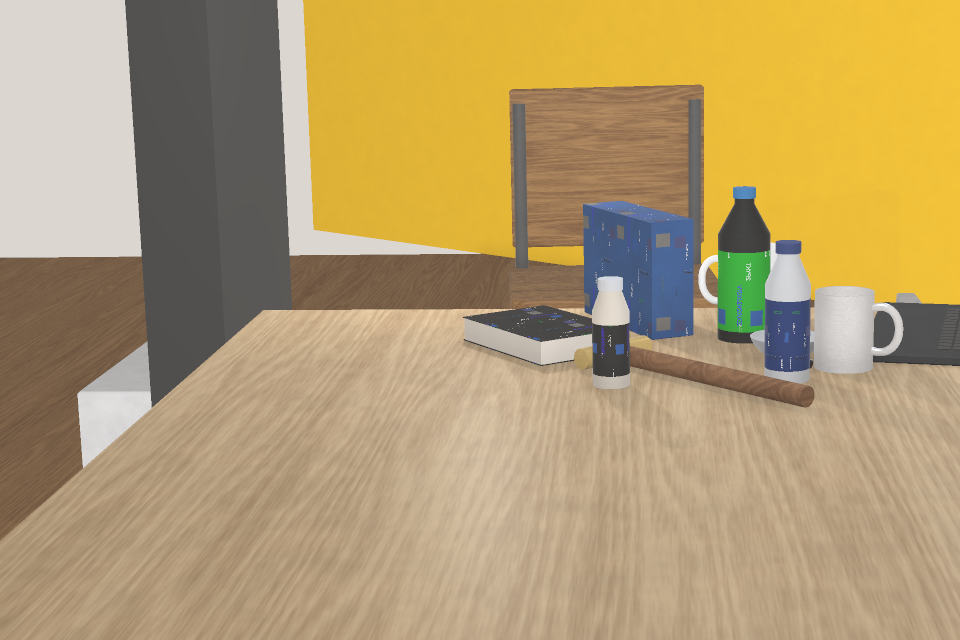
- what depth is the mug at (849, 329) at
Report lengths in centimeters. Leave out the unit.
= 206
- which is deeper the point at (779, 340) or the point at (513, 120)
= point at (513, 120)
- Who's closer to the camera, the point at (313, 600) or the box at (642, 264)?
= point at (313, 600)
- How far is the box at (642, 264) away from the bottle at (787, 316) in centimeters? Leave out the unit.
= 32
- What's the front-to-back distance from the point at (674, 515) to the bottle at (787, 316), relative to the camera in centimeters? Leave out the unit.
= 46
